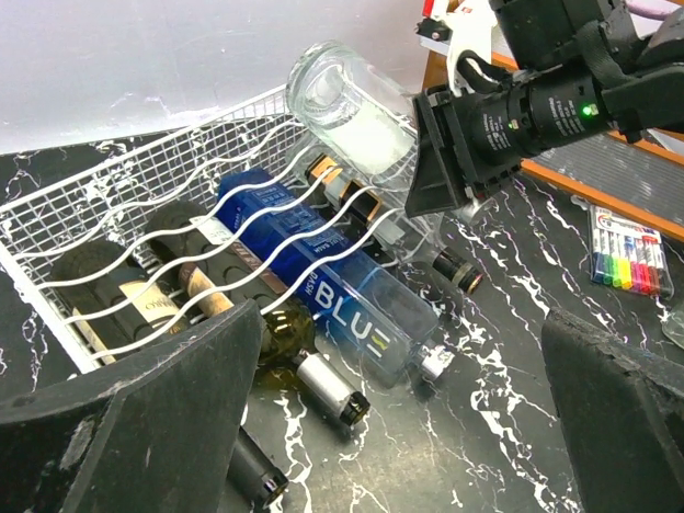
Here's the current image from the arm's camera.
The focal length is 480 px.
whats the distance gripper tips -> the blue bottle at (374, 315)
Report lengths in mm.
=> 306 millimeters
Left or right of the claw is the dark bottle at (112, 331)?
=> Left
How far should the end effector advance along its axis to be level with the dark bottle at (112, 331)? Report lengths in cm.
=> 12.5 centimeters
